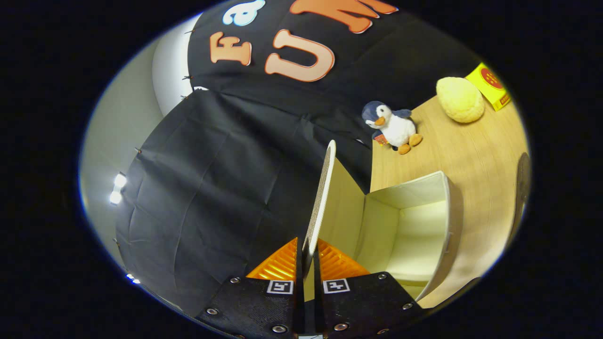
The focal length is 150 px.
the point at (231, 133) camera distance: 85.0 cm
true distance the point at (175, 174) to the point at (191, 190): 16.7 cm
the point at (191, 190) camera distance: 66.0 cm
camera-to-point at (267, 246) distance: 67.5 cm
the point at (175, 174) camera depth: 65.5 cm
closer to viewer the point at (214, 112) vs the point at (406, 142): the point at (406, 142)
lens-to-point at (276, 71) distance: 62.7 cm
